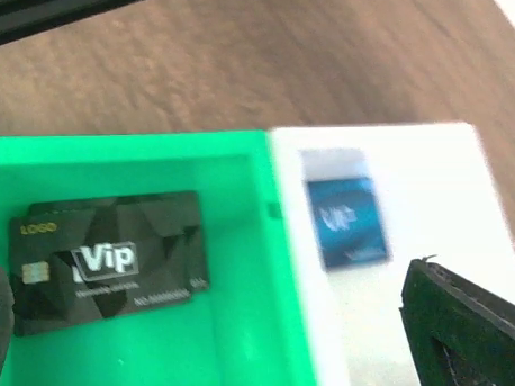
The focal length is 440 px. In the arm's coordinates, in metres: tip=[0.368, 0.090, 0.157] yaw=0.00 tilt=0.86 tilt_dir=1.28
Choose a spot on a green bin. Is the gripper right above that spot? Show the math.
Green bin: pixel (234, 341)
Going straight down, the gripper lands at: (118, 300)
Offset right in the image ≈ 0.057 m
Offset up in the image ≈ -0.019 m
Image right, in the arm's axes = (cos(yaw), sin(yaw)) = (cos(0.00), sin(0.00)) = (1.000, 0.000)
Image up, in the arm's axes = (-sin(yaw), cos(yaw)) = (0.000, 1.000)
Move = offset right * image right + offset up * image up = 0.057 * (1.000, 0.000) + (-0.019) * (0.000, 1.000) = (0.057, -0.019) m
Target = tip + move = (0.368, 0.090) + (0.057, -0.019) = (0.425, 0.071) m
Length of the move = sqrt(0.057^2 + (-0.019)^2) = 0.060 m
Lined up (within 0.02 m)? 0.060 >= 0.02, so no
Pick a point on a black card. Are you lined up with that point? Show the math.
Black card: pixel (93, 259)
Going straight down, the gripper lands at: (118, 300)
Offset right in the image ≈ -0.013 m
Offset up in the image ≈ 0.019 m
Image right, in the arm's axes = (cos(yaw), sin(yaw)) = (cos(0.00), sin(0.00)) = (1.000, 0.000)
Image up, in the arm's axes = (-sin(yaw), cos(yaw)) = (0.000, 1.000)
Move = offset right * image right + offset up * image up = -0.013 * (1.000, 0.000) + 0.019 * (0.000, 1.000) = (-0.013, 0.019) m
Target = tip + move = (0.368, 0.090) + (-0.013, 0.019) = (0.355, 0.109) m
Length of the move = sqrt((-0.013)^2 + 0.019^2) = 0.023 m
Lined up (within 0.02 m)? 0.023 >= 0.02, so no
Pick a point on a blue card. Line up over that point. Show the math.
Blue card: pixel (346, 216)
Going straight down, the gripper lands at: (118, 300)
Offset right in the image ≈ 0.138 m
Offset up in the image ≈ 0.048 m
Image right, in the arm's axes = (cos(yaw), sin(yaw)) = (cos(0.00), sin(0.00)) = (1.000, 0.000)
Image up, in the arm's axes = (-sin(yaw), cos(yaw)) = (0.000, 1.000)
Move = offset right * image right + offset up * image up = 0.138 * (1.000, 0.000) + 0.048 * (0.000, 1.000) = (0.138, 0.048) m
Target = tip + move = (0.368, 0.090) + (0.138, 0.048) = (0.506, 0.138) m
Length of the move = sqrt(0.138^2 + 0.048^2) = 0.146 m
Lined up to begin with (within 0.02 m)? 0.146 >= 0.02, so no
